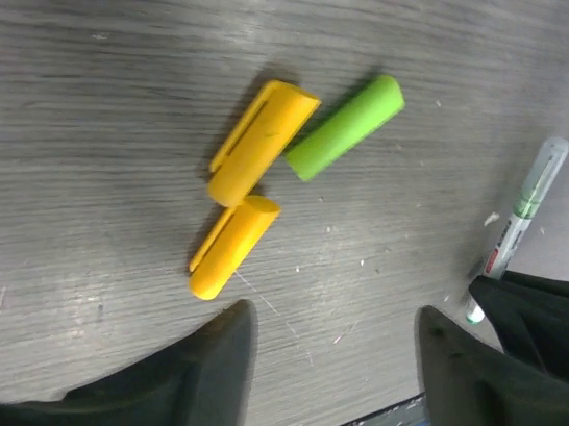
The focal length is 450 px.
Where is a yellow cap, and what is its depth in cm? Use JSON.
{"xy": [247, 219], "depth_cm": 14.5}
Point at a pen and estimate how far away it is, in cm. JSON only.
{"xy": [553, 150], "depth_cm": 22.7}
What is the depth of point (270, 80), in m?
0.127
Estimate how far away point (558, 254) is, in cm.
33.2
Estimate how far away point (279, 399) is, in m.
0.262
